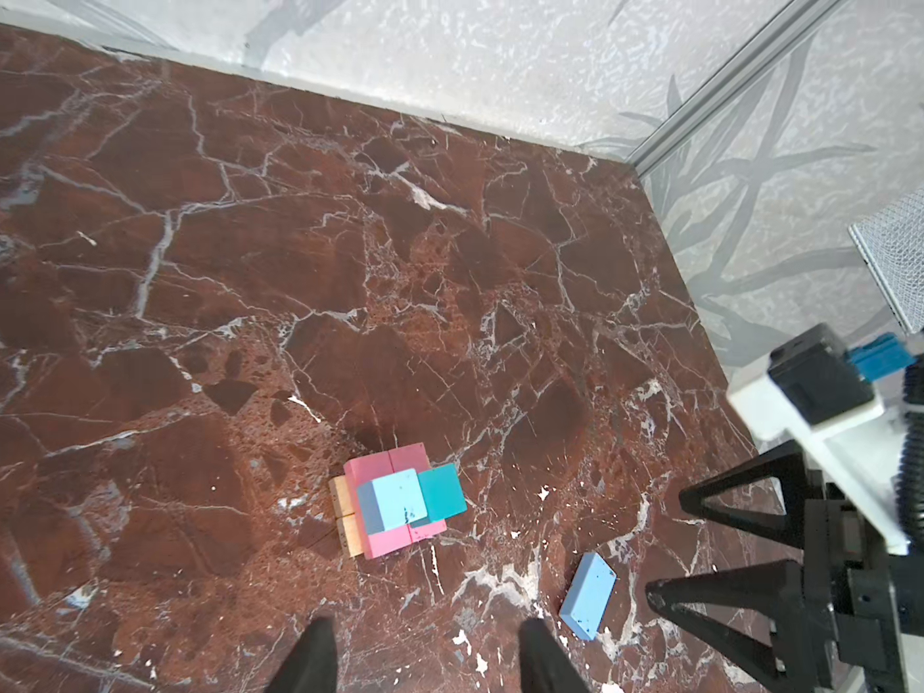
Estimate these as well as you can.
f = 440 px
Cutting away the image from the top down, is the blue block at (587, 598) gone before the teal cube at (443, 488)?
no
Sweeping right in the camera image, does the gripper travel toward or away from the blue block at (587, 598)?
toward
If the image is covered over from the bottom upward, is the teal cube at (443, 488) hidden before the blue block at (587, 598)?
no
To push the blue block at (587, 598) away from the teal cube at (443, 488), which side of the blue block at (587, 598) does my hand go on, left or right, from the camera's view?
left
